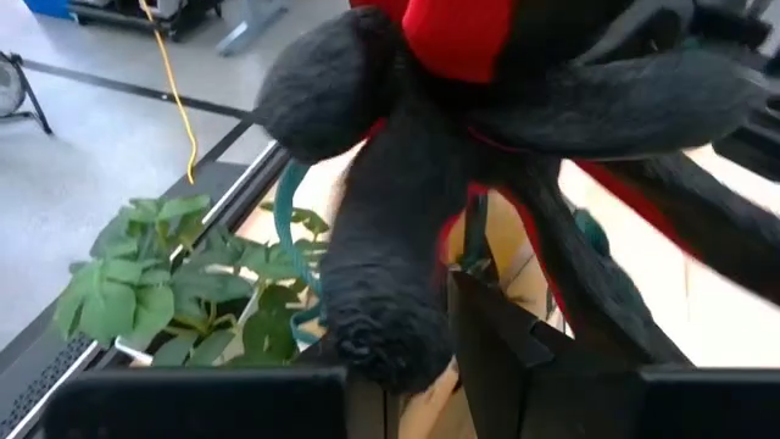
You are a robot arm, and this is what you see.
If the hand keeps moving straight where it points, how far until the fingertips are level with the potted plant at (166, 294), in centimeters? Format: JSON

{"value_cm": 6.8}

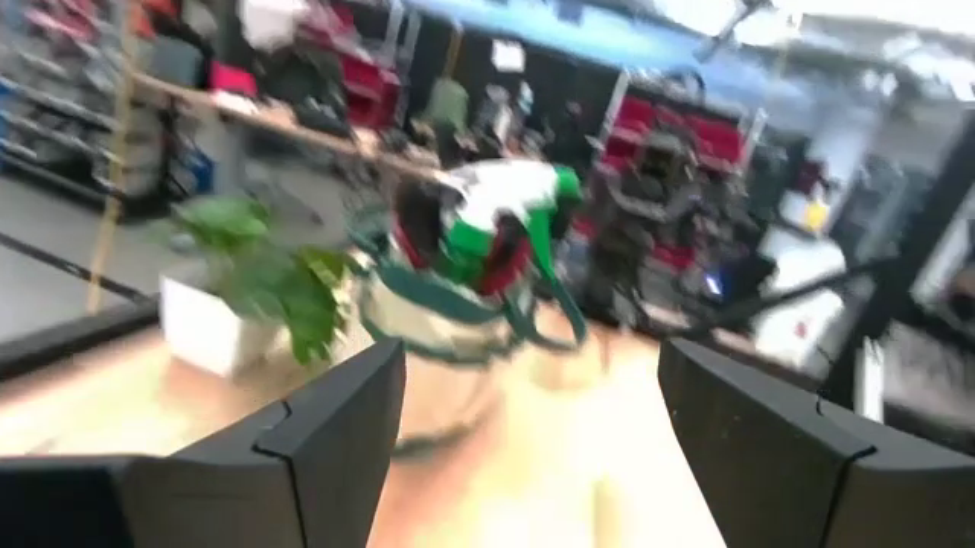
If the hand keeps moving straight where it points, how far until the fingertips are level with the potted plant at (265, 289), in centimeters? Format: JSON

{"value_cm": 21.2}

